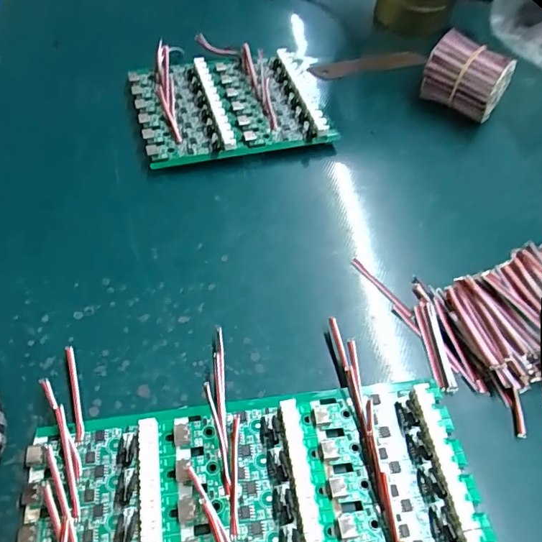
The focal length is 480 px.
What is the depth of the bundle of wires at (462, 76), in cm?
33.9
